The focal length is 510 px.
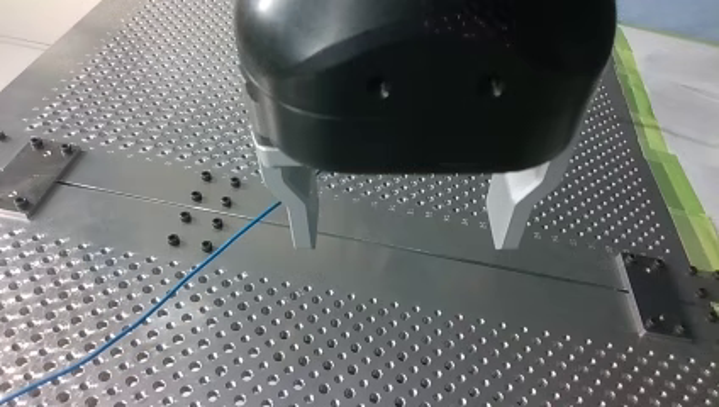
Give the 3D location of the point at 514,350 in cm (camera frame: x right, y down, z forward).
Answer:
(13.1, 11.5, 45.3)

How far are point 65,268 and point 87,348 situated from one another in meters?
0.082

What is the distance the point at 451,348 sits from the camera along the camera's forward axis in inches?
17.45

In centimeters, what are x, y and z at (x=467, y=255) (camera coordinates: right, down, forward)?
(10.3, 3.6, 52.1)

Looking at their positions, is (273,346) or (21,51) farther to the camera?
(21,51)

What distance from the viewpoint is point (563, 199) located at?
23.90 inches

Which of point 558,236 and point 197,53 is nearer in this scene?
point 558,236

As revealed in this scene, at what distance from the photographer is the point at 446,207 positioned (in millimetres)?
565

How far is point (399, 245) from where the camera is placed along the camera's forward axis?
51.5cm

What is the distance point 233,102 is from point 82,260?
0.888ft

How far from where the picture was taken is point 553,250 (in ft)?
1.792

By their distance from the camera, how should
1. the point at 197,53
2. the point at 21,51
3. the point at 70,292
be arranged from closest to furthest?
the point at 70,292
the point at 197,53
the point at 21,51

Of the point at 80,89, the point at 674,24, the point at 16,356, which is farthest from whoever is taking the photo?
the point at 674,24

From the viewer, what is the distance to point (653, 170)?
2.222ft

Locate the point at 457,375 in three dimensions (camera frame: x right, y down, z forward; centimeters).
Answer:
(7.6, 12.9, 42.7)

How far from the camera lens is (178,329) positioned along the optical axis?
1.358 feet

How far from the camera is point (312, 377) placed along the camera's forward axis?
1.342 ft

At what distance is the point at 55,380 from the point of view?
0.371m

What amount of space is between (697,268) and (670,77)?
1.544 ft

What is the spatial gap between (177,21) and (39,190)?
0.364 metres

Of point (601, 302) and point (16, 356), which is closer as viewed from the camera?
point (16, 356)

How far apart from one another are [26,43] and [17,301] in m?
1.796

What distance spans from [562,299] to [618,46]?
632mm
